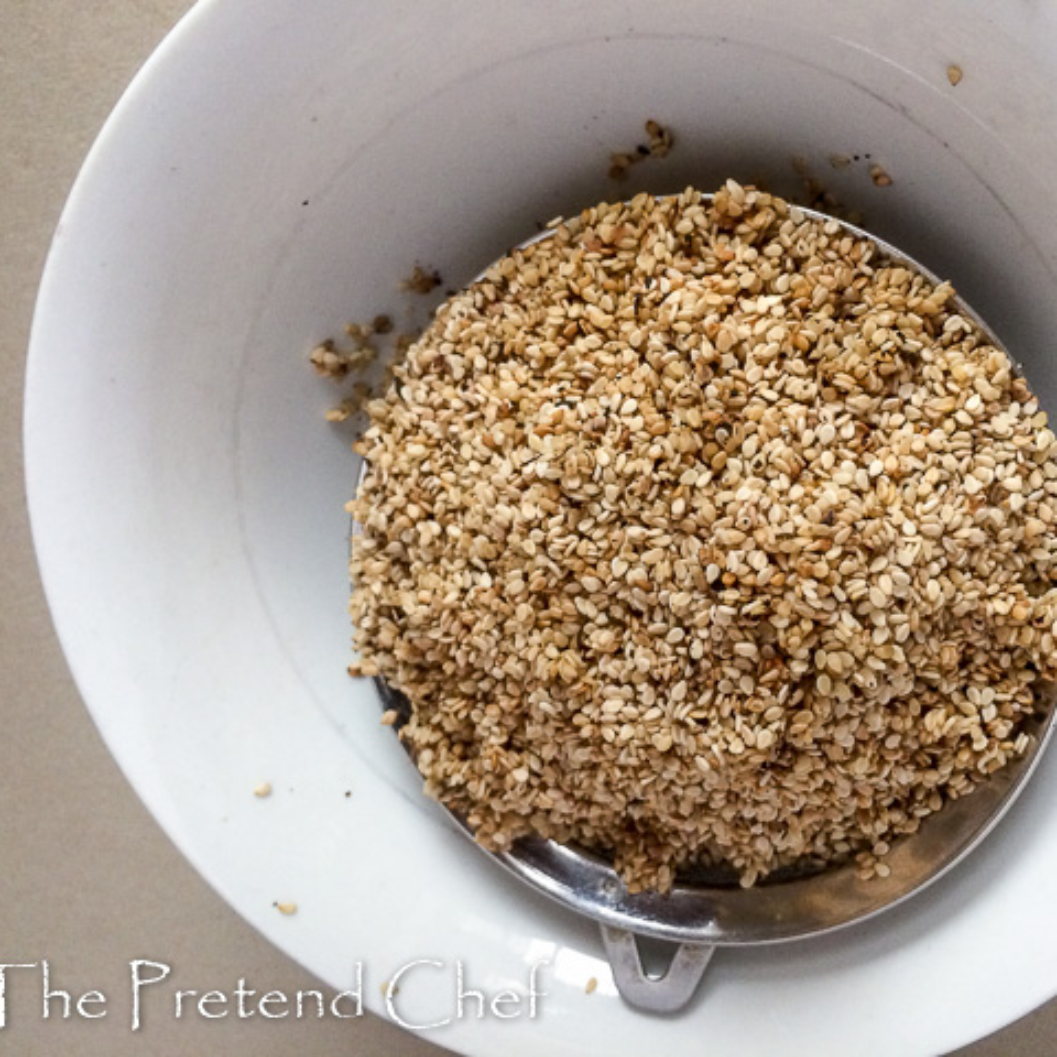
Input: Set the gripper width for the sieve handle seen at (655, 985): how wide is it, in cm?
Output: 1.3 centimeters
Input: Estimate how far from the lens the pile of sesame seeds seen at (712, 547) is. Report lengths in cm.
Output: 23.4 centimeters
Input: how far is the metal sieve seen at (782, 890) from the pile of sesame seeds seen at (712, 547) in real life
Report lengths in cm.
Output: 5.5 centimeters
